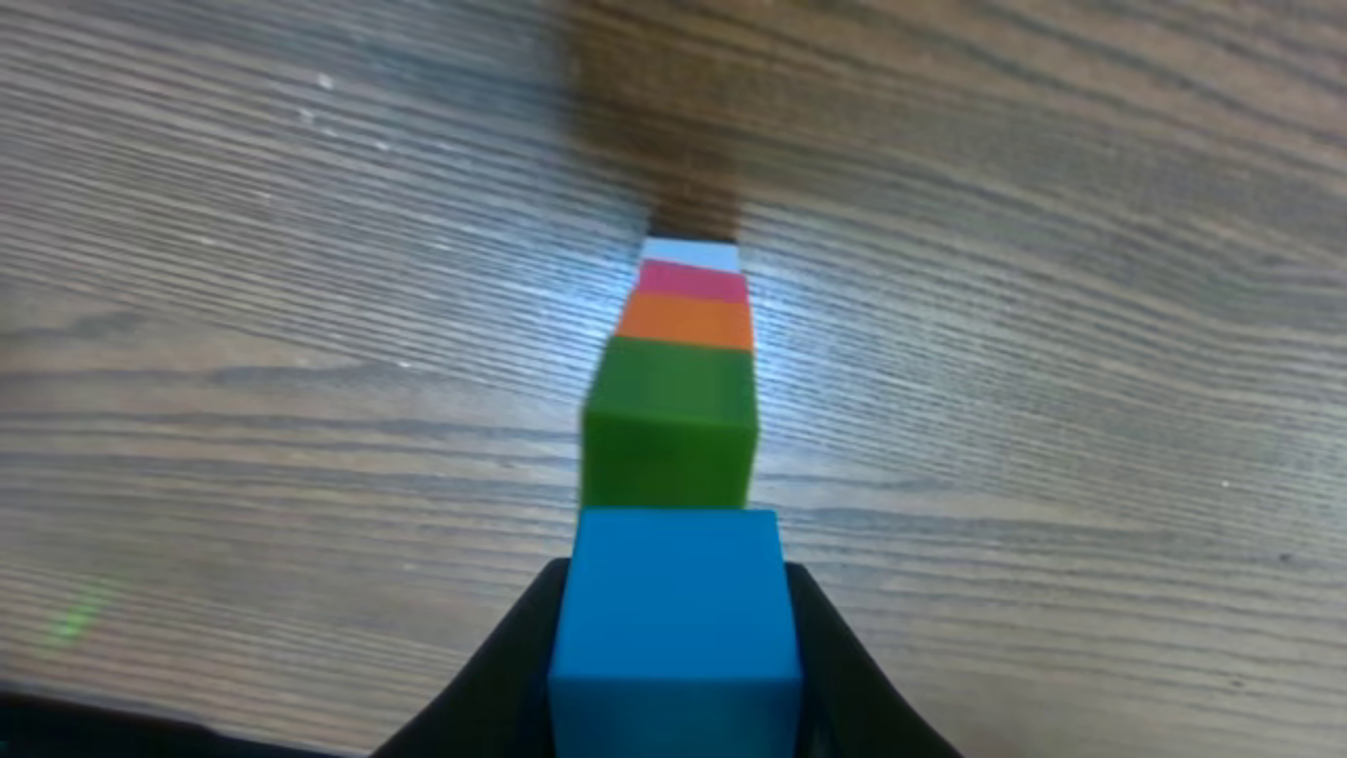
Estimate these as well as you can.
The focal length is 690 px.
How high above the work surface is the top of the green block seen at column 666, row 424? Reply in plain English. It reaches 4.0 inches.
